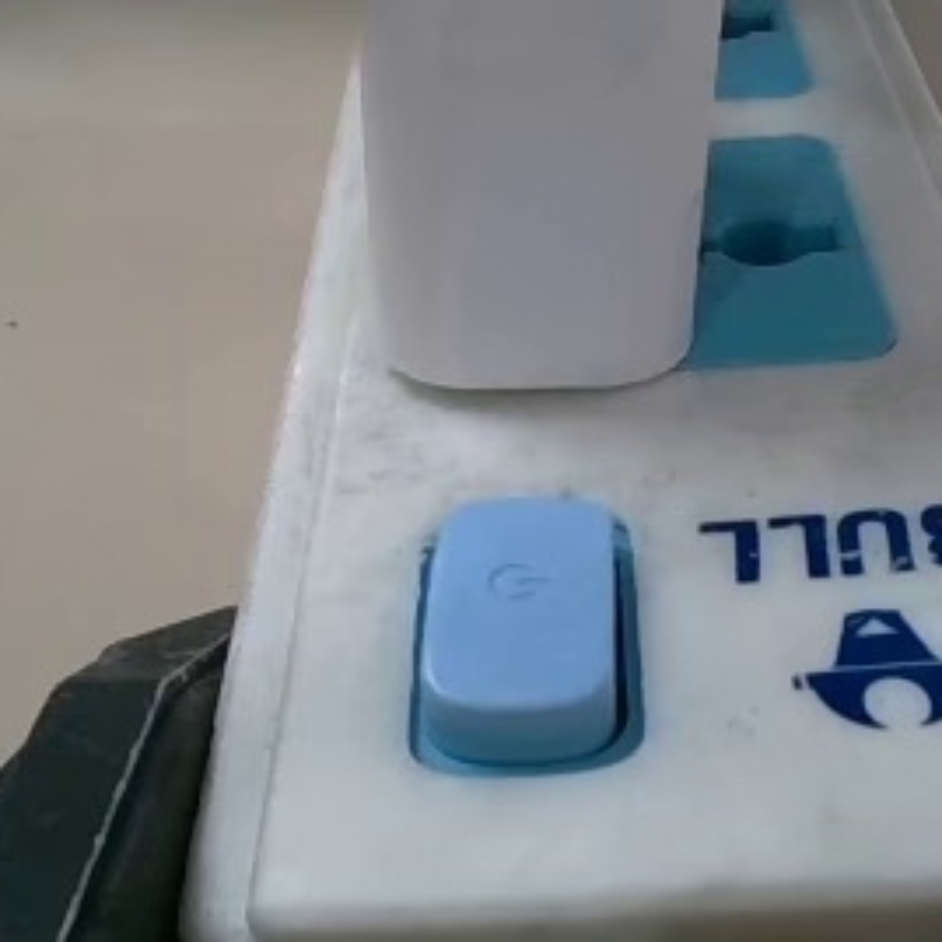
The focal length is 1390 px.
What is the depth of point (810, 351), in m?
0.10
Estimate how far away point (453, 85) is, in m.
0.08
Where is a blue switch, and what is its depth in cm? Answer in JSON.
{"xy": [527, 593], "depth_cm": 7.6}
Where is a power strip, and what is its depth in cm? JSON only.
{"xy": [922, 831], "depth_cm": 6.8}
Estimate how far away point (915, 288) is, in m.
0.10
